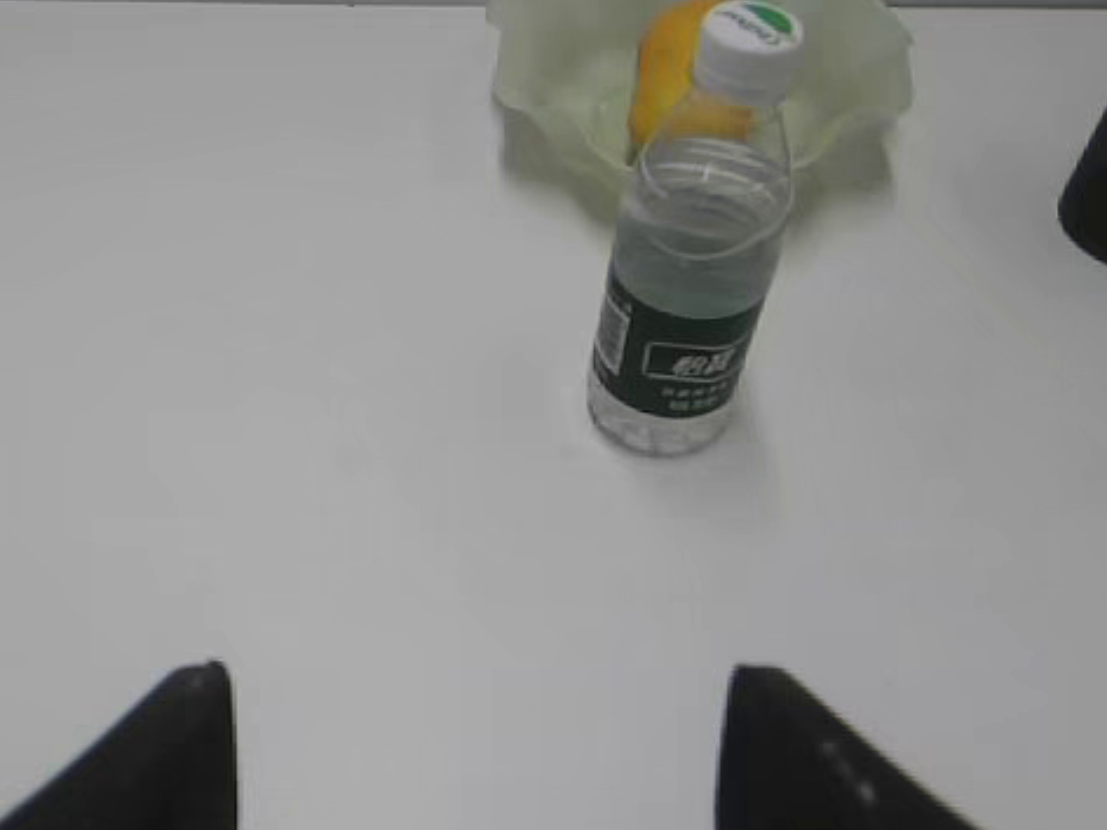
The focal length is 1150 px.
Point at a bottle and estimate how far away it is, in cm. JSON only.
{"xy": [707, 205], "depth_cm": 37.1}
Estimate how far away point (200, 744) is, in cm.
10.4
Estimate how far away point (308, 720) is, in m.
0.375
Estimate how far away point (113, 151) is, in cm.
58.4
